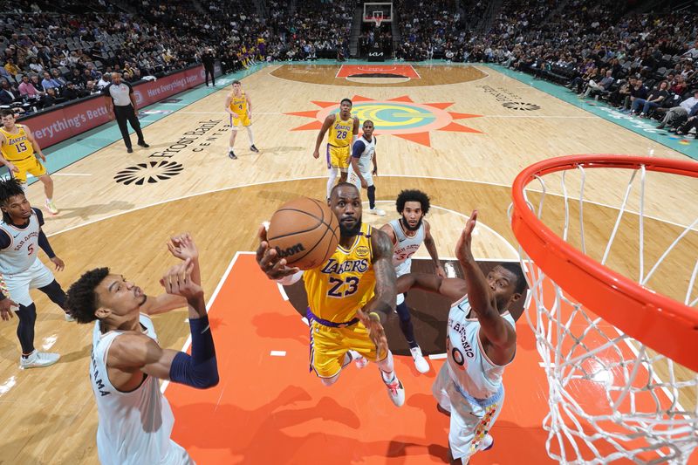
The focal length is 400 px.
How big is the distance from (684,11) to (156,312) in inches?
1199

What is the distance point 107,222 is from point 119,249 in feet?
3.55

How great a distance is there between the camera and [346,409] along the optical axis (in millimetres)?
3541

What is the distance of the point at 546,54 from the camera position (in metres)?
22.3

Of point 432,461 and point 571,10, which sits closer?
point 432,461

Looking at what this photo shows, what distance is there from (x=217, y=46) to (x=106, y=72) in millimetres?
10172

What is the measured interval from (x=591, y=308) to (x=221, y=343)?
12.0 feet

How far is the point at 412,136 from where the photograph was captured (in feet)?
36.9

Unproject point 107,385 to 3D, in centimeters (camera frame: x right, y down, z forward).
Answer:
(-119, 75, 198)

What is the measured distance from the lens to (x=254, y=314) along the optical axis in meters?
4.70

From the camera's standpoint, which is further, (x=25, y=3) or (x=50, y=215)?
(x=25, y=3)

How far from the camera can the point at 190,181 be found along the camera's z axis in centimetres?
834

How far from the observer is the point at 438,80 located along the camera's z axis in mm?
19703

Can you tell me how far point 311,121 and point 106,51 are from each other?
42.6 feet

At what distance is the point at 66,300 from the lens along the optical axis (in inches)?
84.4

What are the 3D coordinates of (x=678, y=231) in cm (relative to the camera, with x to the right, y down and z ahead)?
(533, -1, 649)

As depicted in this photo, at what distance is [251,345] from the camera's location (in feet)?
14.0

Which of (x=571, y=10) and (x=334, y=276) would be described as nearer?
(x=334, y=276)

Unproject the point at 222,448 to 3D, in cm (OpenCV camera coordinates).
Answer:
(-102, 173, 321)

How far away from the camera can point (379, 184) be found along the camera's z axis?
27.0 feet

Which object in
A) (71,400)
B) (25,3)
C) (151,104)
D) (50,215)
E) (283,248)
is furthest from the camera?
(25,3)

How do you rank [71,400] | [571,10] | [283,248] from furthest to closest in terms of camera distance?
[571,10] → [71,400] → [283,248]

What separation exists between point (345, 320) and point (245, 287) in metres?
2.48
